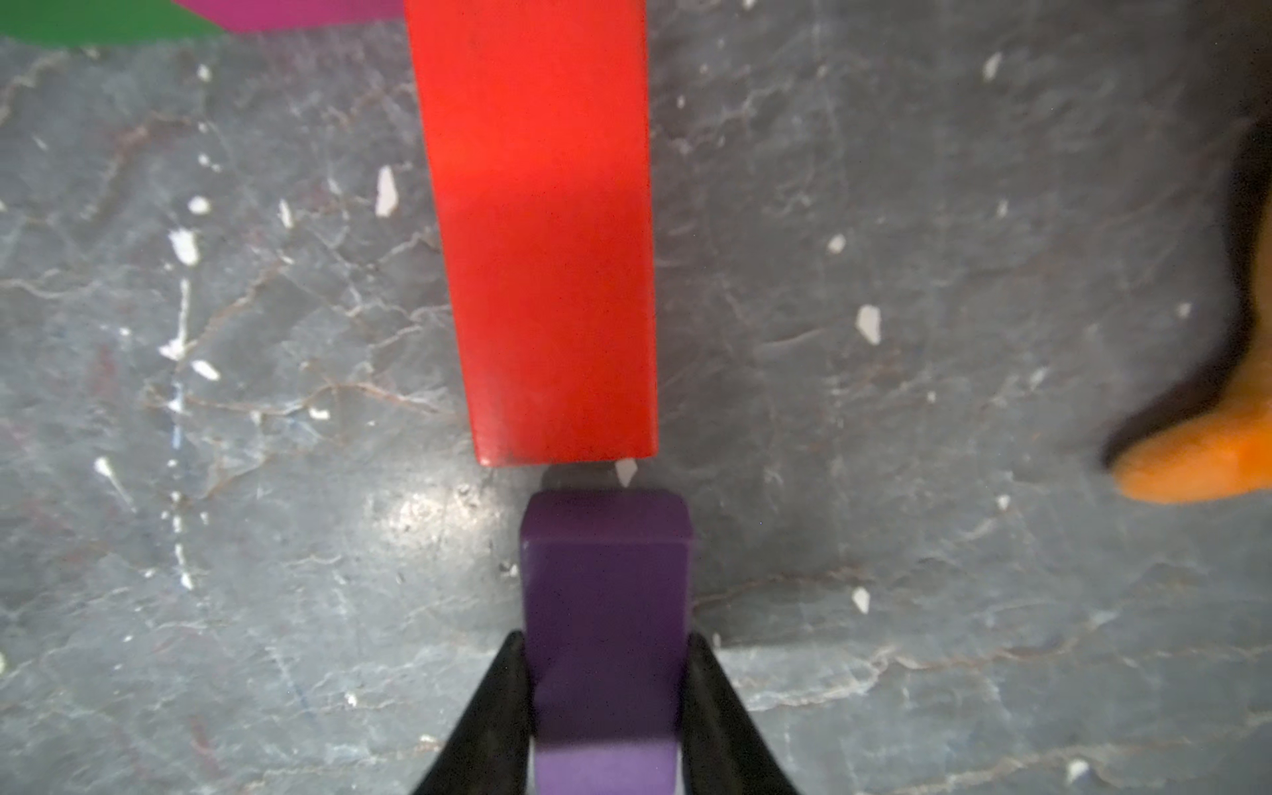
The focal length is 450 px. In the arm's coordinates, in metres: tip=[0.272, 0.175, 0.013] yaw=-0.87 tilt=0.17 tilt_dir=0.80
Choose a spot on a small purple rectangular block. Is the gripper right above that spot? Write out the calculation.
Small purple rectangular block: pixel (607, 544)
Spot straight below the gripper: (619, 652)
Error right in the picture ≈ -0.003 m
Error up in the picture ≈ 0.032 m
Picture right, in the arm's axes = (cos(yaw), sin(yaw)) = (cos(-0.87), sin(-0.87)) = (0.645, -0.764)
Picture up, in the arm's axes = (-sin(yaw), cos(yaw)) = (0.764, 0.645)
Move = error right × picture right + error up × picture up = -0.003 × (0.645, -0.764) + 0.032 × (0.764, 0.645) = (0.023, 0.023) m
Target = tip + move = (0.272, 0.175) + (0.023, 0.023) = (0.295, 0.198) m
Length of the move = √(0.023² + 0.023²) = 0.033 m
Lined up (within 0.02 m)? 0.033 ≥ 0.02, so no
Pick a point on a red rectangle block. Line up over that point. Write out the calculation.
Red rectangle block: pixel (580, 376)
Spot straight below the gripper: (619, 652)
Error right in the picture ≈ -0.006 m
Error up in the picture ≈ 0.059 m
Picture right, in the arm's axes = (cos(yaw), sin(yaw)) = (cos(-0.87), sin(-0.87)) = (0.645, -0.764)
Picture up, in the arm's axes = (-sin(yaw), cos(yaw)) = (0.764, 0.645)
Move = error right × picture right + error up × picture up = -0.006 × (0.645, -0.764) + 0.059 × (0.764, 0.645) = (0.041, 0.043) m
Target = tip + move = (0.272, 0.175) + (0.041, 0.043) = (0.313, 0.218) m
Length of the move = √(0.041² + 0.043²) = 0.059 m
Lined up already (within 0.02 m)? 0.059 ≥ 0.02, so no
